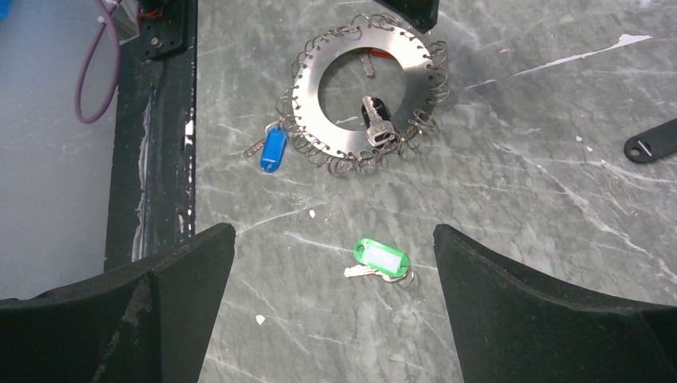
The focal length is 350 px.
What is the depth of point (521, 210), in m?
0.27
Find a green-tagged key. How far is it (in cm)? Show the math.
Position in the image: (382, 257)
Edges: (355, 245), (407, 269)
Size in pixels = sqrt((407 - 355)**2 + (269 - 245)**2) = 57 px
Physical size ~ 4.8 cm
Distance from the camera = focal length * physical size / size in pixels = 350 * 4.8 / 57 = 29.5 cm
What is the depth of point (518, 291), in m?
0.08
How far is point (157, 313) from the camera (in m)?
0.09
